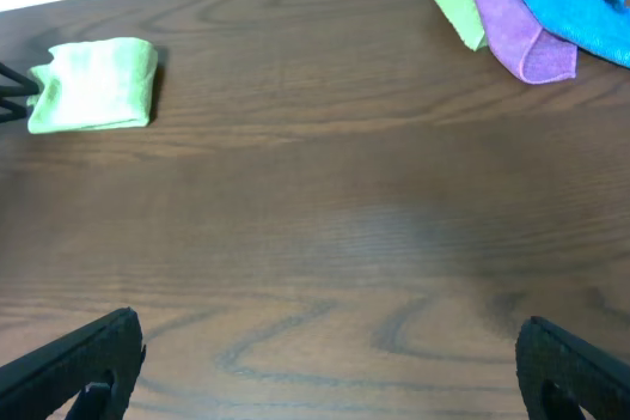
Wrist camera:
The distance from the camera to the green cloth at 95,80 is 47.7 cm.
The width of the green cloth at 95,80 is 14.0 cm.
